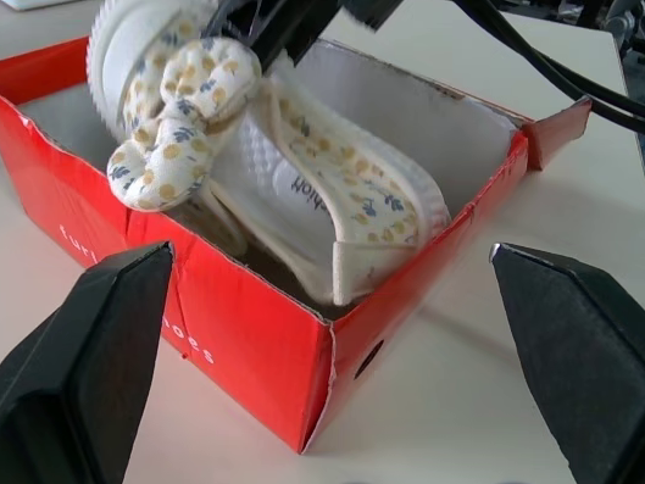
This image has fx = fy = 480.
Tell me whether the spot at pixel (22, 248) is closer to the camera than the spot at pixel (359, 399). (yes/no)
No.
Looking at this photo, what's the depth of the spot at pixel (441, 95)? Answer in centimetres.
24.1 centimeters.
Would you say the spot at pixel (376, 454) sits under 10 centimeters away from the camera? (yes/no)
No.
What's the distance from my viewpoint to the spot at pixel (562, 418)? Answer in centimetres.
8.0 centimeters.
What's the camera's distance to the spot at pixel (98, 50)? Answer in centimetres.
18.2 centimeters.
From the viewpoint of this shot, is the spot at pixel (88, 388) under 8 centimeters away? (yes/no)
Yes.
